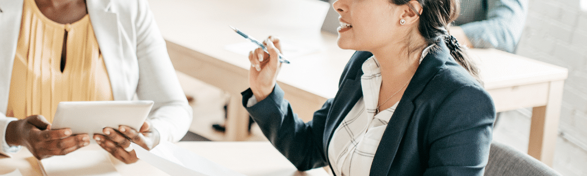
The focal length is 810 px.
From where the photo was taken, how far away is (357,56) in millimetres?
1760

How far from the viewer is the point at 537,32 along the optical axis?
150 inches

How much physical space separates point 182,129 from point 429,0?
28.4 inches

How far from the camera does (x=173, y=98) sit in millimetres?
2061

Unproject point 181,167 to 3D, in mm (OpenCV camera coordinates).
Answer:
(-189, 135, 1362)

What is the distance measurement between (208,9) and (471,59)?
1913 millimetres

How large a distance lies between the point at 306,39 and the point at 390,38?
1387 millimetres

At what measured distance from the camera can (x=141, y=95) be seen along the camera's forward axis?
2.07 metres

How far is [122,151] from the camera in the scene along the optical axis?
164 cm

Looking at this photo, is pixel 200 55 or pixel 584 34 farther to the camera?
pixel 584 34

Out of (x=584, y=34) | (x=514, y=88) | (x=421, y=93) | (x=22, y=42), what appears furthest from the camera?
(x=584, y=34)

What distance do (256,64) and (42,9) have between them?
615mm

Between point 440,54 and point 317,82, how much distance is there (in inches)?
36.2

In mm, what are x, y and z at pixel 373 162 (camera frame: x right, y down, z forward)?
(142, 135, 1517)

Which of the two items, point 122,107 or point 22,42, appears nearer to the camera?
point 122,107

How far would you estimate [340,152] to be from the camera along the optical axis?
164 centimetres

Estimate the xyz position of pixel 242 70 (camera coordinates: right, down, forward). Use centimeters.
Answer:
(-16, -6, 255)

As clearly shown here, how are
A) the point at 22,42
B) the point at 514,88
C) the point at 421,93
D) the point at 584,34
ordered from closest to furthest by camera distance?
the point at 421,93
the point at 22,42
the point at 514,88
the point at 584,34

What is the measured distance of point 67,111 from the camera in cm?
152

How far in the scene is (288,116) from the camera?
1.76 m

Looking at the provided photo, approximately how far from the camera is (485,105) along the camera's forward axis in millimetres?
1441

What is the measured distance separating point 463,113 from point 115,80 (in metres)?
0.93
